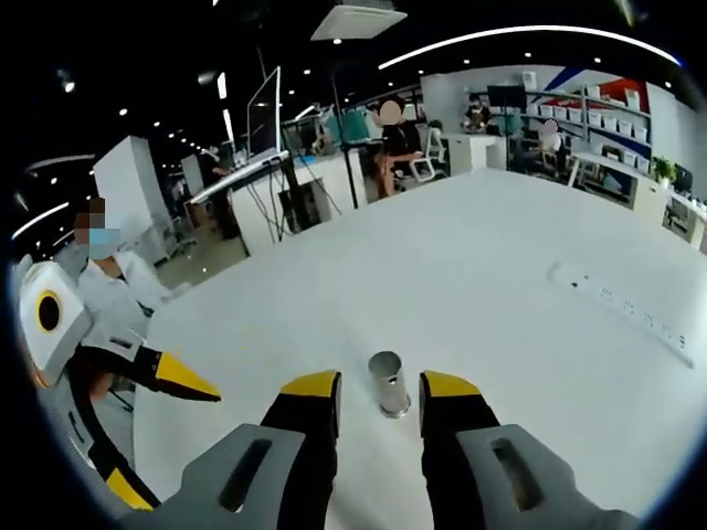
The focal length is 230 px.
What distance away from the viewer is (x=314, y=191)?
1.956 m

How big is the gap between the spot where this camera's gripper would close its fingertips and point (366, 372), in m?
0.074

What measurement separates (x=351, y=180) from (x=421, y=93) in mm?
4505

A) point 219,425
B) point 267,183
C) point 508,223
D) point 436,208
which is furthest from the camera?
point 267,183

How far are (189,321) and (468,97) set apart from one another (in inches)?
224.92

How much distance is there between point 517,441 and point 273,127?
2.134ft

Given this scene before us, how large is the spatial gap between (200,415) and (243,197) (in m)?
1.896

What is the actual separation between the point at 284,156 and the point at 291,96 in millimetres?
4401

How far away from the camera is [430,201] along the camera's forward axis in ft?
1.742

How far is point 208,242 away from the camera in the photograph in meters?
3.030

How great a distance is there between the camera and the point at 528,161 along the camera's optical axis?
2846 millimetres

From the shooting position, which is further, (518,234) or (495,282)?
(518,234)

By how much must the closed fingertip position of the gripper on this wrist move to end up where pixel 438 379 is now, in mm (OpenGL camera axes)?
(25, 16, 38)

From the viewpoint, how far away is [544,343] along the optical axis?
17.0cm

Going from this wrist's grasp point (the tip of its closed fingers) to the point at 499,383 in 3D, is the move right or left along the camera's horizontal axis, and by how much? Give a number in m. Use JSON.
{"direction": "right", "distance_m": 0.104}

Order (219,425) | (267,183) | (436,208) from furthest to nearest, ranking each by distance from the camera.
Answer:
(267,183), (436,208), (219,425)

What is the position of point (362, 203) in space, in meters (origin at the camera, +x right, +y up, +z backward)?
(-0.047, 0.604, -2.085)

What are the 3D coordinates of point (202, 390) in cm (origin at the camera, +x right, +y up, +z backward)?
(-10.6, -7.7, -10.8)

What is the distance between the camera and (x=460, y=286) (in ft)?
0.873

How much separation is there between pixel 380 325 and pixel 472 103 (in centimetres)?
485.1

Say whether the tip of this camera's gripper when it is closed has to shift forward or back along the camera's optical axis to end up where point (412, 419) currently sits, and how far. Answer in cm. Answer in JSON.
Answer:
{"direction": "forward", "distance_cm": 2.4}

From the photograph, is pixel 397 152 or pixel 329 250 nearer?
pixel 329 250

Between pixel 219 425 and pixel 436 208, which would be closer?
pixel 219 425

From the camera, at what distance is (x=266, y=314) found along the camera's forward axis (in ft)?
0.935

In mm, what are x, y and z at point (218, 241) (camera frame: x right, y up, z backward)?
(-2190, 420, -2912)

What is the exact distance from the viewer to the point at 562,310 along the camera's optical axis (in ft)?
0.633

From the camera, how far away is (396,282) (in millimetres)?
296
